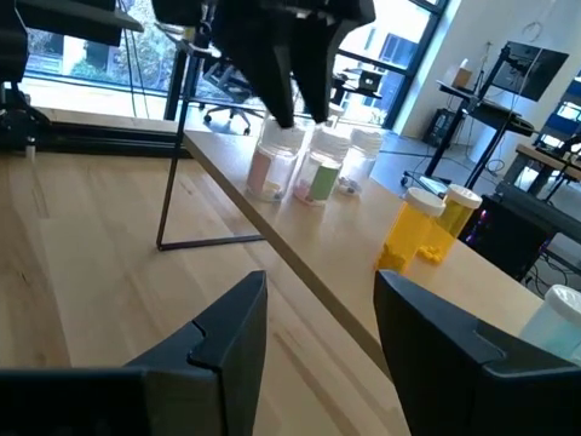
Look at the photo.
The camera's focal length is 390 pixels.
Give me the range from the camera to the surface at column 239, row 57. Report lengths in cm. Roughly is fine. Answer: About 27 centimeters.
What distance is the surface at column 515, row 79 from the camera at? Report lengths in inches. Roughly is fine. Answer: About 116 inches.
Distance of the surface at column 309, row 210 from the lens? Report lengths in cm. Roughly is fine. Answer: About 33 centimeters.
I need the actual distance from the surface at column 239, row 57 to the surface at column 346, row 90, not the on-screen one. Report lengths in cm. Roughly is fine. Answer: About 281 centimeters.
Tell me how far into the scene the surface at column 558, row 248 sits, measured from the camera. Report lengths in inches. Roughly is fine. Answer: About 109 inches.
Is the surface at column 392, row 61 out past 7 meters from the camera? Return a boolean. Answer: False
